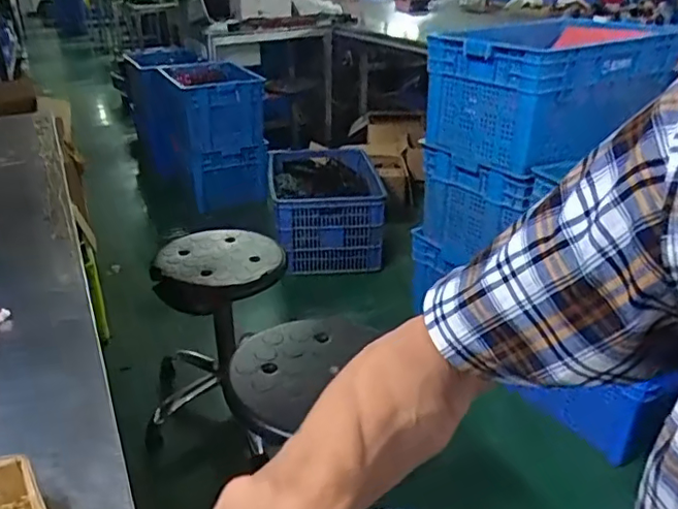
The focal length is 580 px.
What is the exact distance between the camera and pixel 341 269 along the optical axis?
7.435ft

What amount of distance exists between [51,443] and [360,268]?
1.903m

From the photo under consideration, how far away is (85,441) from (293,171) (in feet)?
6.808

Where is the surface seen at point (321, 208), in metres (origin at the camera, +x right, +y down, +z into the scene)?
(-0.069, -0.173, 2.155)

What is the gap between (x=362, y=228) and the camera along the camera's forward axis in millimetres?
2200

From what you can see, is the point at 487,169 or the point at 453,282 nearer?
the point at 453,282

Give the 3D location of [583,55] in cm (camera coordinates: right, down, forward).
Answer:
(54.1, -44.5, 135.2)

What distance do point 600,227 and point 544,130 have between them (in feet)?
3.948

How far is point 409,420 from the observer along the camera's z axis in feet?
1.149

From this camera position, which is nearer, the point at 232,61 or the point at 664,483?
the point at 664,483

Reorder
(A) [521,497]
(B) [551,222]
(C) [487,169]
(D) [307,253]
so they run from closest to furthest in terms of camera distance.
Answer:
(B) [551,222] → (C) [487,169] → (A) [521,497] → (D) [307,253]

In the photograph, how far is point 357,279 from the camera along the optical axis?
226.6cm

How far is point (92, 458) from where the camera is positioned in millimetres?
400

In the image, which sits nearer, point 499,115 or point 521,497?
point 499,115

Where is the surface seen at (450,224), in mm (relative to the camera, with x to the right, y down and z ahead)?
(316, -86, 1702)

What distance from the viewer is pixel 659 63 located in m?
1.481

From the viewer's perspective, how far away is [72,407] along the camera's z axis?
1.447 feet

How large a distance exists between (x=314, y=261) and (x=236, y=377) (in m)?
1.316

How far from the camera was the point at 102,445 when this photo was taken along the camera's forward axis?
0.409 metres

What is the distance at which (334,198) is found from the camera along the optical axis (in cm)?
217.1

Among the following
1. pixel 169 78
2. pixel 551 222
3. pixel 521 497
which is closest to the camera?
pixel 551 222

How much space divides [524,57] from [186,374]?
1328 millimetres

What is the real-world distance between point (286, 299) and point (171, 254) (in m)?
0.734
